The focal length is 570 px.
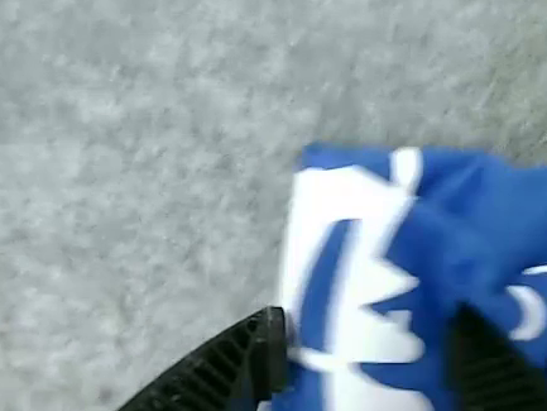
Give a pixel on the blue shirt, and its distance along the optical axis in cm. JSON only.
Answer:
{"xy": [524, 262], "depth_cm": 11.8}

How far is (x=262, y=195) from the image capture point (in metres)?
0.13

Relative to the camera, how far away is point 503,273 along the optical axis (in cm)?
11.7

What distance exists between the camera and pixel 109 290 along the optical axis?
0.13 metres

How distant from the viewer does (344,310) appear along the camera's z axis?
0.394 feet

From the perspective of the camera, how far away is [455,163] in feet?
0.40

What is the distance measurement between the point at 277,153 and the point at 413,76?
1.39 inches

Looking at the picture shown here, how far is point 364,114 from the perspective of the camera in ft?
0.42

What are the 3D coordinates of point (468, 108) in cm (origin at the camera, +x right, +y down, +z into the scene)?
(4.4, -2.2, 13.0)

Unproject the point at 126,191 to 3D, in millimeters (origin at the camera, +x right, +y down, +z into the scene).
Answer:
(-33, -3, 130)

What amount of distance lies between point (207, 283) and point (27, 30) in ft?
0.22

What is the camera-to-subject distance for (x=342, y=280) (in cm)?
12.0

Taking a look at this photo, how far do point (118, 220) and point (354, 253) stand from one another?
0.05 m

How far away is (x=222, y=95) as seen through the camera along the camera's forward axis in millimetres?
129

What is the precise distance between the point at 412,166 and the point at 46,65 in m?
0.08
